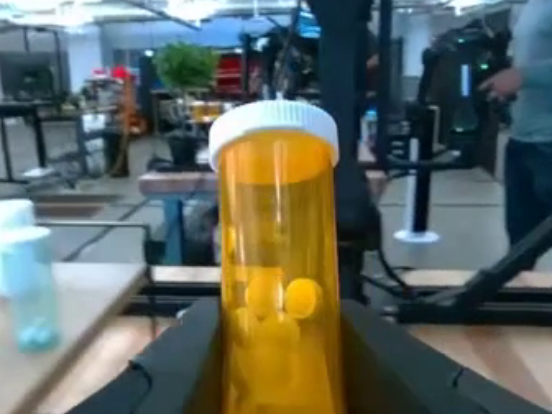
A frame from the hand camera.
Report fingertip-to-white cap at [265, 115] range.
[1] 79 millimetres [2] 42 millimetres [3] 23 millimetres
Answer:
[2] 42 millimetres
